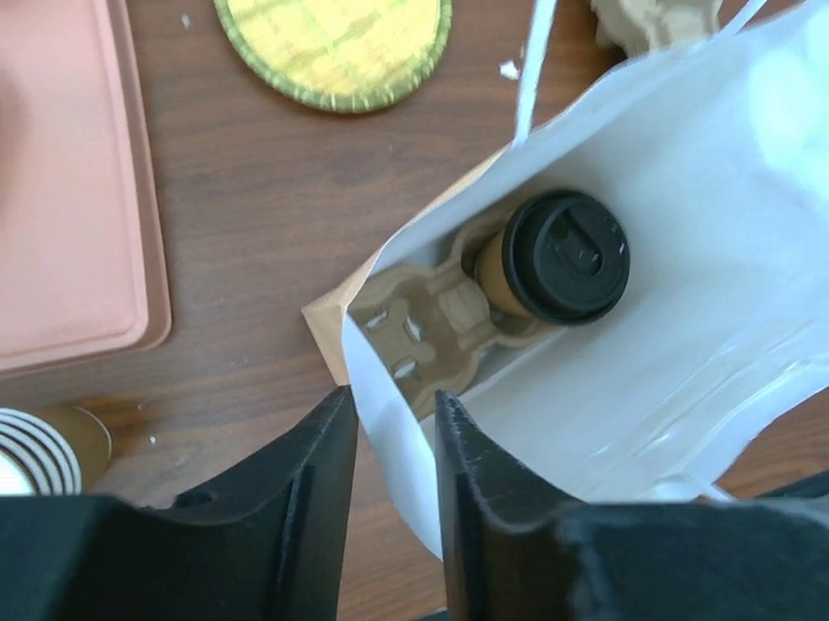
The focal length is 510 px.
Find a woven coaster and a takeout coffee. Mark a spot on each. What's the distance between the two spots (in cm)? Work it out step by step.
Woven coaster: at (334, 54), depth ≈ 38.7 cm
Takeout coffee: at (557, 265), depth ≈ 30.3 cm
Difference in the image plane ≈ 22.7 cm
Depth difference = 38.7 − 30.3 = 8.4 cm
Straight-line distance = √(difference in the image plane² + depth difference²) = √(22.7² + 8.4²) = 24.2 cm
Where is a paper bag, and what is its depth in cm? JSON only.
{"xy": [701, 139], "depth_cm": 24.7}
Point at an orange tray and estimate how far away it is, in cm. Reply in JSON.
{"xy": [84, 294], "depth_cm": 33.8}
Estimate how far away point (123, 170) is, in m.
0.33
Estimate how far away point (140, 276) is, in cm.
32.7
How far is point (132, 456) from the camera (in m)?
0.36
